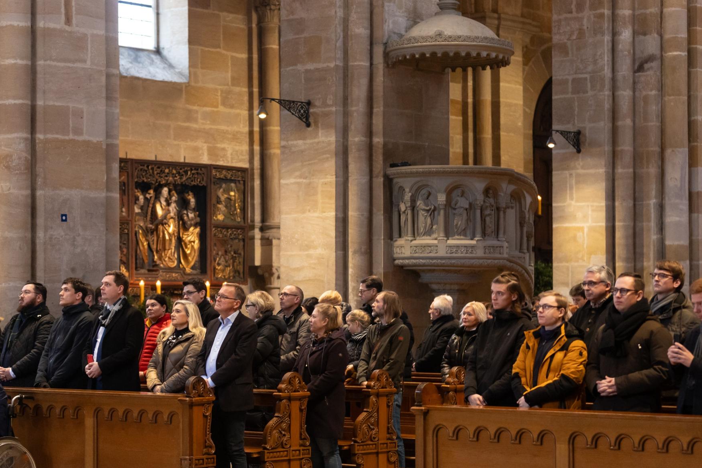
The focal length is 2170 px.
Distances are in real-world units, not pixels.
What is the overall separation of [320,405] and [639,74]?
14.8 metres

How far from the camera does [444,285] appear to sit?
2388 cm

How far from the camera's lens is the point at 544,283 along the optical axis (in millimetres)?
33815

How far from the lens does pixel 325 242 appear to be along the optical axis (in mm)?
23916

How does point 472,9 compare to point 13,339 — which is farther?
point 472,9

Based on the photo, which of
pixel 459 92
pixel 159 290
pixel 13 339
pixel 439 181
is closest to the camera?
pixel 13 339

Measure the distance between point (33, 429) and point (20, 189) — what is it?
162 inches

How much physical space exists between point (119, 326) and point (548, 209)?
25.7 m

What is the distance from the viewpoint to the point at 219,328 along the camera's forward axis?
1469 centimetres

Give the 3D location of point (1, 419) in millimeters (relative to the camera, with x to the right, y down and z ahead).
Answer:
(-2369, 1255, 14693)

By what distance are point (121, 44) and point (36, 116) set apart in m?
12.5

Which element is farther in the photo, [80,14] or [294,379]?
[80,14]

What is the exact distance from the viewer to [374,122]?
23743 mm

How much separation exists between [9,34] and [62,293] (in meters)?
4.36

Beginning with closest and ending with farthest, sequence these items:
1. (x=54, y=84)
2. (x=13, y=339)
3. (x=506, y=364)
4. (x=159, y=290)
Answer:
(x=506, y=364), (x=13, y=339), (x=54, y=84), (x=159, y=290)

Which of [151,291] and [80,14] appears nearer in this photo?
[80,14]

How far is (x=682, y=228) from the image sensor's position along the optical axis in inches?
1154

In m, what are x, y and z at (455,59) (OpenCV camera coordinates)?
(1.14, -1.89, 23.58)

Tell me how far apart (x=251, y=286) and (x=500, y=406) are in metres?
20.2

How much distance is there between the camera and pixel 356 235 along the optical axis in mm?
23685

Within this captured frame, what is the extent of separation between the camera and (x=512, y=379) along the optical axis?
1265 cm

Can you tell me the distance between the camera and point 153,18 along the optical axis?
107ft

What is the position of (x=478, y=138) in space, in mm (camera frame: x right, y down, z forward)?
(2143, -1596, 36471)
